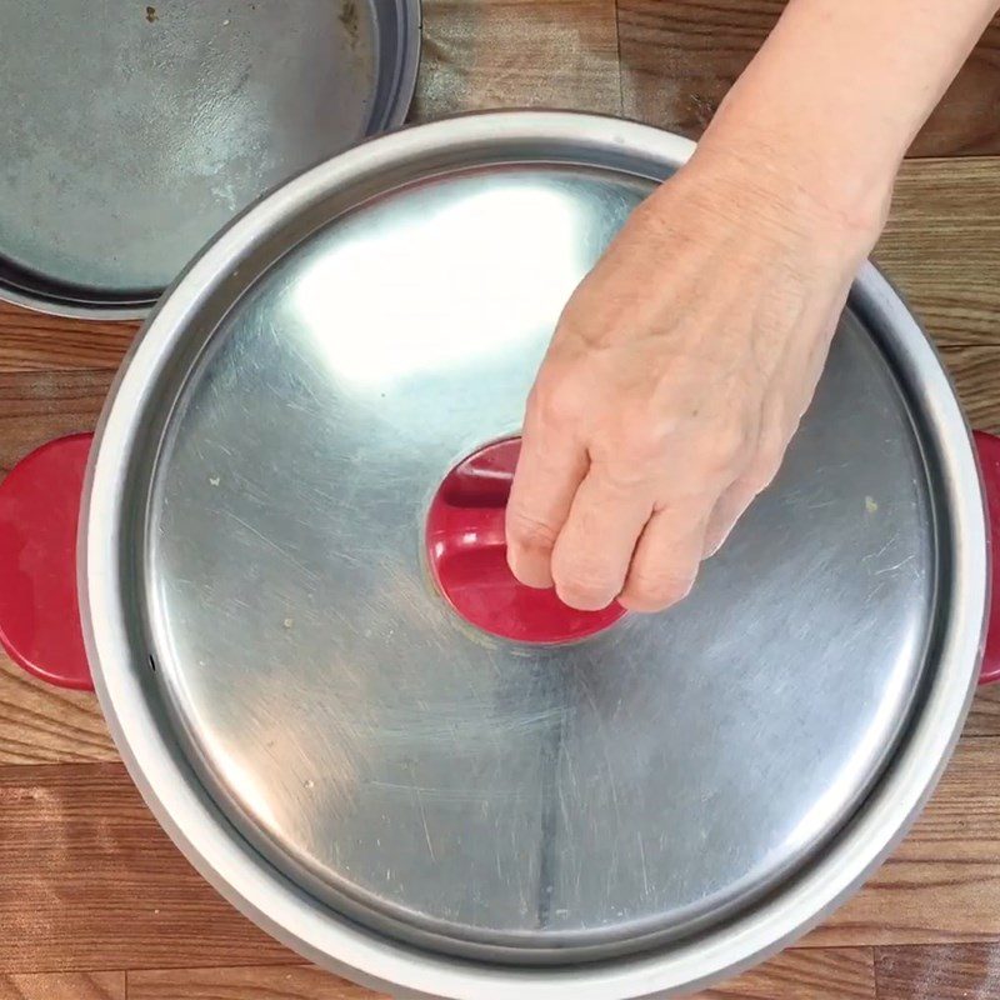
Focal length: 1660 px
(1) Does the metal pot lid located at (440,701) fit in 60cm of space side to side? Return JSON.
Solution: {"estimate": true}
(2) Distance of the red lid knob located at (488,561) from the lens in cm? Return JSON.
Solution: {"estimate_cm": 54.8}
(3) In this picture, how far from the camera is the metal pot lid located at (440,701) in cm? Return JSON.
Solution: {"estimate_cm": 55.3}
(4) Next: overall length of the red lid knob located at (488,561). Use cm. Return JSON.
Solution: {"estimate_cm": 6.4}
